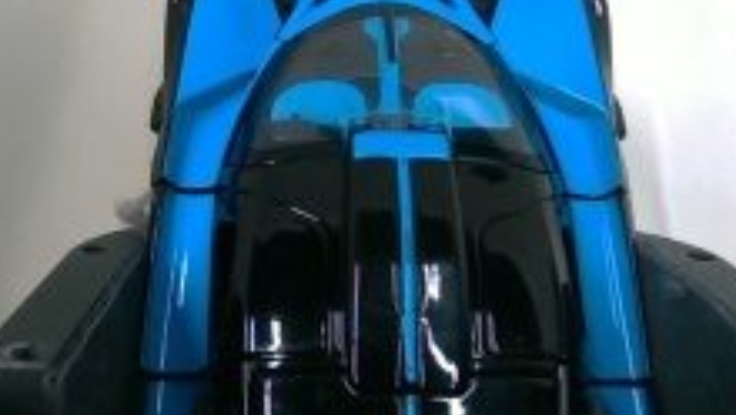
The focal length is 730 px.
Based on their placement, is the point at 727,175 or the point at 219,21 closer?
the point at 219,21

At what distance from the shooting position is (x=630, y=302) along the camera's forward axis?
7.8 cm

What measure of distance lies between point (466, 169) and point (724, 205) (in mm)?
113

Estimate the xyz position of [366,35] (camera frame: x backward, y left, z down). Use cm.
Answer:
(-8.8, 0.0, -2.1)

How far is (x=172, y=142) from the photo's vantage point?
3.23 inches

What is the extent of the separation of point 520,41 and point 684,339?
0.040 meters

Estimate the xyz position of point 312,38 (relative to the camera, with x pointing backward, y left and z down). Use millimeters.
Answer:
(-88, 7, -20)

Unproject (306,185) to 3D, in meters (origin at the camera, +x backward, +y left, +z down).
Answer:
(-0.076, 0.007, -0.002)

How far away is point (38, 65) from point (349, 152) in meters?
0.151

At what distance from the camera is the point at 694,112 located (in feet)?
0.561

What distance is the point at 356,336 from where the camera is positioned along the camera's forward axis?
68 mm

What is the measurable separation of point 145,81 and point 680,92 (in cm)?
13.1

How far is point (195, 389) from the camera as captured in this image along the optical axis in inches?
2.78

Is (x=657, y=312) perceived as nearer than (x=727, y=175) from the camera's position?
Yes

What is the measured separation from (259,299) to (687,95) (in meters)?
0.135

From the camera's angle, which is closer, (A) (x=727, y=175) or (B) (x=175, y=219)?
(B) (x=175, y=219)

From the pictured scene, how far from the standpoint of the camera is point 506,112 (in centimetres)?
8.4

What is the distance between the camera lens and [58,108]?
0.631 ft

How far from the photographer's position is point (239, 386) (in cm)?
6.8

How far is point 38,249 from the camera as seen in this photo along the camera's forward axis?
0.189 meters
